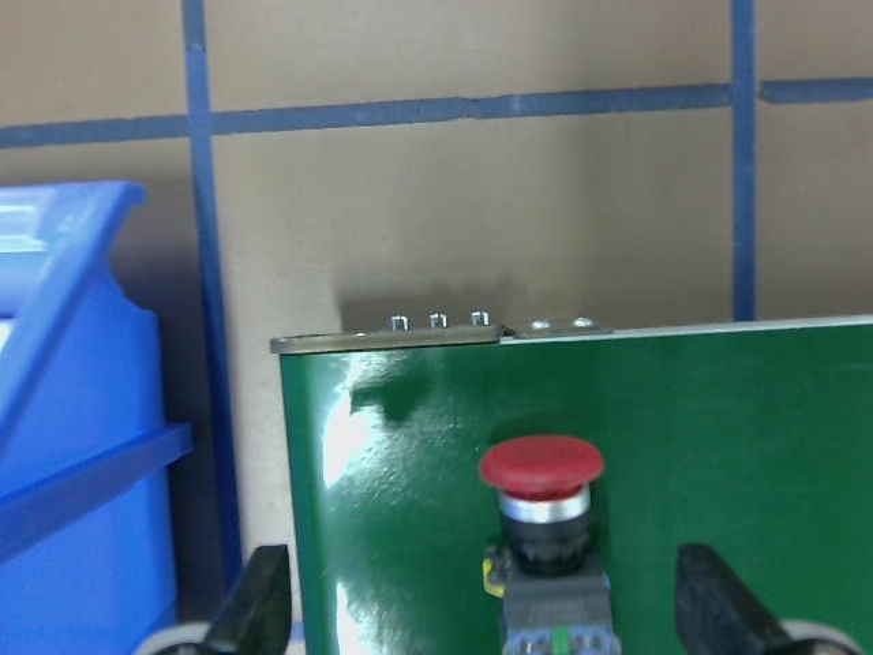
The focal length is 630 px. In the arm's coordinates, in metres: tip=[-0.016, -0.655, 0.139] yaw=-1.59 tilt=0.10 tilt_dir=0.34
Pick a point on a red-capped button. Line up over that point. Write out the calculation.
Red-capped button: at (540, 467)
Where the gripper would land: (483, 488)
Offset right in the picture ~ 0.019 m
Offset up in the picture ~ 0.009 m
Picture right, in the arm's axes = (cos(yaw), sin(yaw)) = (cos(-1.59), sin(-1.59)) = (-0.019, -1.000)
Picture up, in the arm's axes = (-sin(yaw), cos(yaw)) = (1.000, -0.019)
Move = offset right * picture right + offset up * picture up = 0.019 * (-0.019, -1.000) + 0.009 * (1.000, -0.019) = (0.009, -0.019) m
Goal = tip + move = (-0.016, -0.655) + (0.009, -0.019) = (-0.007, -0.674) m
Distance to move = sqrt(0.009**2 + (-0.019)**2) = 0.021 m
Lined up before the move (within 0.02 m)? 0.021 >= 0.02, so no
